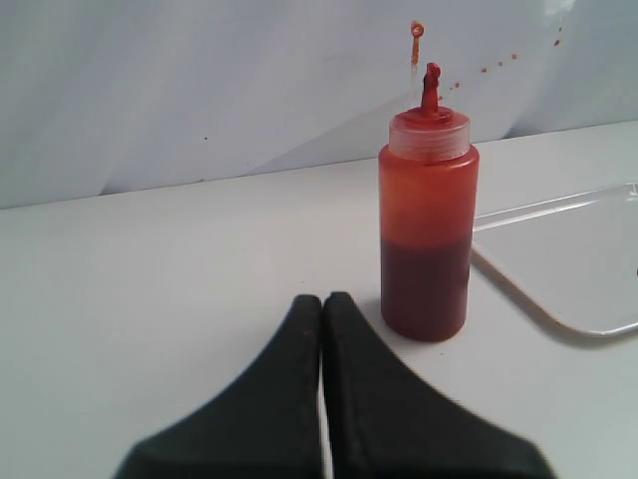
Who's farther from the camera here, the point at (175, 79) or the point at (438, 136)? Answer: the point at (175, 79)
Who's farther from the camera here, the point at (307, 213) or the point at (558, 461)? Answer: the point at (307, 213)
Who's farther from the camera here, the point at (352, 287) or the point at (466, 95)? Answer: the point at (466, 95)
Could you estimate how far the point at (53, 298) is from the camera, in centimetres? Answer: roughly 47.1 cm
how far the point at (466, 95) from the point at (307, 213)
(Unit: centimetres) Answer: roughly 31.9 cm
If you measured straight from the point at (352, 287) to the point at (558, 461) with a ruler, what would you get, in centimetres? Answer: roughly 20.9 cm
